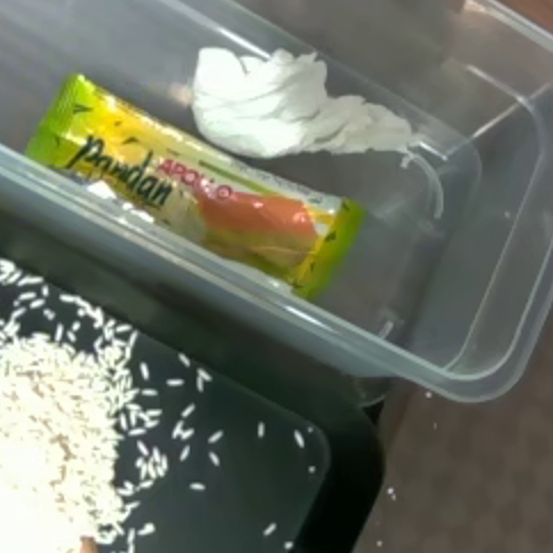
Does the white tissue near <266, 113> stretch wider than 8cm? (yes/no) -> No
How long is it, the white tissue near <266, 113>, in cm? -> About 8.3cm
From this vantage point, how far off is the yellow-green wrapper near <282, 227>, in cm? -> About 31.0cm
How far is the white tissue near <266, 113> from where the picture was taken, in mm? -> About 303mm
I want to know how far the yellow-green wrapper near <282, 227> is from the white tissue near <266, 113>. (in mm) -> About 47mm
